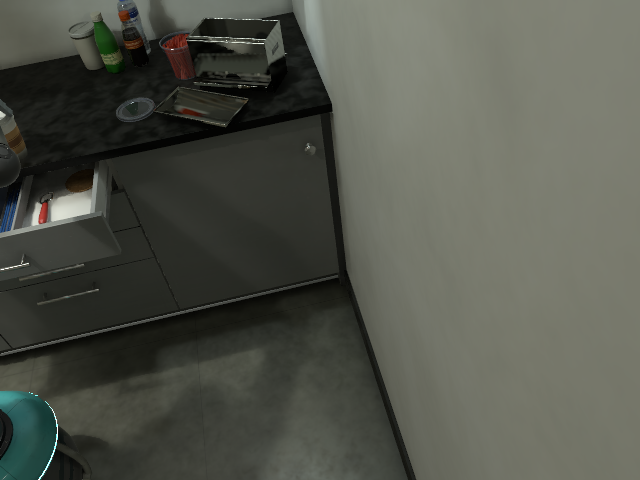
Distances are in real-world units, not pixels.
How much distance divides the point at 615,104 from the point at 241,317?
1906 mm

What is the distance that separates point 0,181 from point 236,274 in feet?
3.219

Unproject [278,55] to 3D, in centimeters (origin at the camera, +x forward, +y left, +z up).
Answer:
(163.1, 11.7, 52.1)

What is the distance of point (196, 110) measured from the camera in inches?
64.02

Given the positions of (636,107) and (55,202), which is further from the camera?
(55,202)

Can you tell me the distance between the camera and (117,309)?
2.031 metres

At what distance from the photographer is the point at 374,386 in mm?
1919

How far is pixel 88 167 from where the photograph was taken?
5.672 feet

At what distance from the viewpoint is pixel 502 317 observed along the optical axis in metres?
0.658

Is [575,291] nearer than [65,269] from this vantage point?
Yes

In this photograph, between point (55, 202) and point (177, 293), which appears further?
point (177, 293)

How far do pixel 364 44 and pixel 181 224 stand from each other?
988 millimetres

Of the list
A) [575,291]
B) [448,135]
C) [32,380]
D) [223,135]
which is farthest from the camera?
[32,380]

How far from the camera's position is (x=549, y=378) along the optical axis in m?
0.567

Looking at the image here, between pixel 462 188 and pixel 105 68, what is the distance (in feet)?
5.005

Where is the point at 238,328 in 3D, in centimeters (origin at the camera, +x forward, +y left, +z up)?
(214.0, 30.2, -32.8)

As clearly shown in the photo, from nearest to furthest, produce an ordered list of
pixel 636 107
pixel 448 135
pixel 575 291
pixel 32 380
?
pixel 636 107
pixel 575 291
pixel 448 135
pixel 32 380

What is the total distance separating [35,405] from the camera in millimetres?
1560

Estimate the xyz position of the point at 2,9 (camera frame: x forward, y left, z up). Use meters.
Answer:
(1.799, 0.989, 0.718)

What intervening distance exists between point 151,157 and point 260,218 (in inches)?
16.09

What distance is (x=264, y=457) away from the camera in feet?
5.873

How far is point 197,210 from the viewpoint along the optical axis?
1795 millimetres

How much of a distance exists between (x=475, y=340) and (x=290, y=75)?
1155mm
